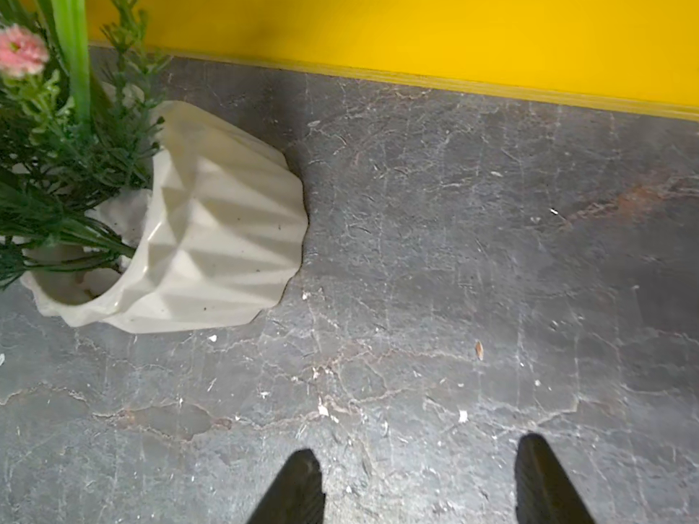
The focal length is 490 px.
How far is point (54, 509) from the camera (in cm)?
26.9
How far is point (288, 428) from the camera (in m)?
0.222
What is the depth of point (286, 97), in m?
0.254
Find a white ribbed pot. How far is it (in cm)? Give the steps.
Pixel: (214, 263)
Edge pixels: (117, 198), (258, 312)
Span in pixels = sqrt((258 - 117)**2 + (312 - 198)**2) = 181 px
Physical span ~ 7.3 cm
Distance = focal length * physical span / span in pixels = 490 * 7.3 / 181 = 19.8 cm
